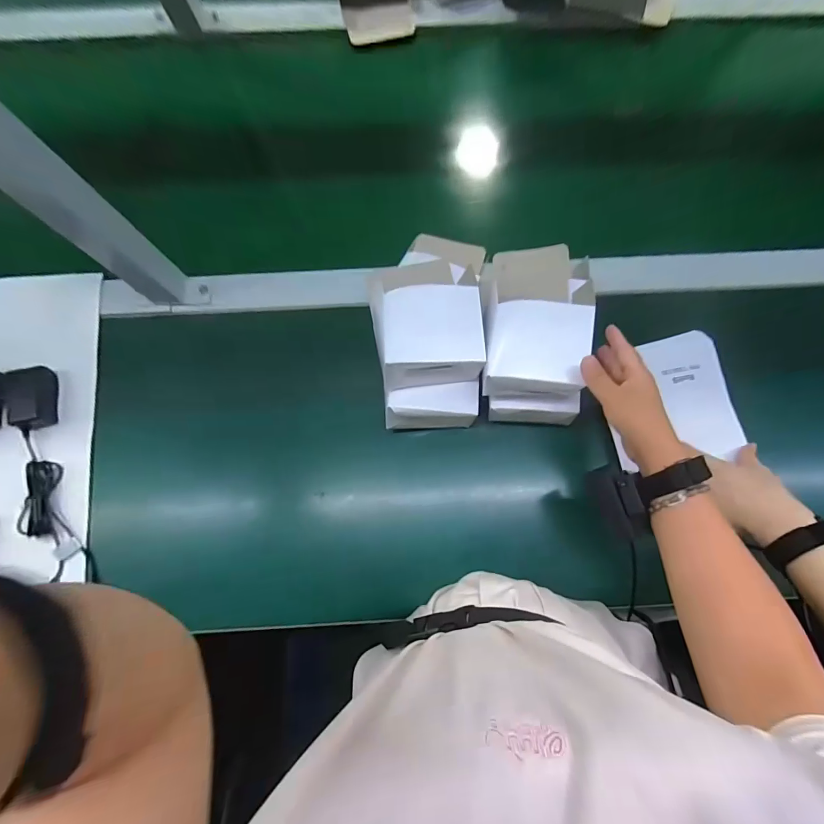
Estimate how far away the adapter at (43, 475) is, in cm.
49.8
